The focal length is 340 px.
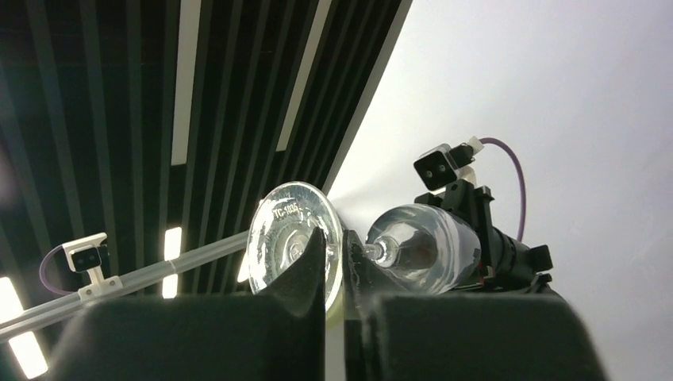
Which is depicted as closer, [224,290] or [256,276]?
[256,276]

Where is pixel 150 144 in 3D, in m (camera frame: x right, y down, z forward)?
(-1.023, -0.272, 1.841)

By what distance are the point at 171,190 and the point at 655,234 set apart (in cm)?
225.8

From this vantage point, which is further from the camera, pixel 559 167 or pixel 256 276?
pixel 559 167

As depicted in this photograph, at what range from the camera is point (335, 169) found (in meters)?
3.167

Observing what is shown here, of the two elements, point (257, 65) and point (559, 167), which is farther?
point (257, 65)

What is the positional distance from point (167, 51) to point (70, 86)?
422 millimetres

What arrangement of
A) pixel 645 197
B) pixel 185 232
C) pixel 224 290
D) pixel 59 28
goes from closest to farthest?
pixel 645 197 < pixel 59 28 < pixel 185 232 < pixel 224 290

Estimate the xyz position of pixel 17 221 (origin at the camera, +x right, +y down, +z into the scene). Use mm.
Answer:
(-1581, 130, 1662)

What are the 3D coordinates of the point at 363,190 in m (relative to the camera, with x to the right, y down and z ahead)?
(0.067, -0.010, 0.965)

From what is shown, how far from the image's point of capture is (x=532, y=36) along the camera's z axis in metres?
0.575

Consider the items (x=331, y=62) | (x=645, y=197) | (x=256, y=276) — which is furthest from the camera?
(x=331, y=62)

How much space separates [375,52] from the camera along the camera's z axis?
2.499 metres

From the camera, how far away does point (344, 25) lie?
2.154 meters

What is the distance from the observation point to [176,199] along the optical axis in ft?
7.329

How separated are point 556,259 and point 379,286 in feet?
2.245

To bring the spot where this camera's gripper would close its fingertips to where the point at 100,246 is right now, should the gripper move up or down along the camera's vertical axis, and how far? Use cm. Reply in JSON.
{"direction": "down", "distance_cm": 8.4}

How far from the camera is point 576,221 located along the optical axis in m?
0.594

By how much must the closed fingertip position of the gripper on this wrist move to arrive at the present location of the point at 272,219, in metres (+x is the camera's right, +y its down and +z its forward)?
(-0.032, -0.006, 0.018)

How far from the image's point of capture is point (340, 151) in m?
3.054

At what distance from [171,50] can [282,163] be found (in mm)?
1238

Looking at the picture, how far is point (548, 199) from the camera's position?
62.1 centimetres

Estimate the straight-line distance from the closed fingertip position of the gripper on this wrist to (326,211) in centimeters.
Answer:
1.2

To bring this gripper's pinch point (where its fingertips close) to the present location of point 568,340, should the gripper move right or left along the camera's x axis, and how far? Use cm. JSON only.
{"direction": "right", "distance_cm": 2.2}

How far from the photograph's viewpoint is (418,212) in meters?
0.250

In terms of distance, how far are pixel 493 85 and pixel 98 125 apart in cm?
170.5

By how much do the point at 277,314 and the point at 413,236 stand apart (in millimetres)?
209
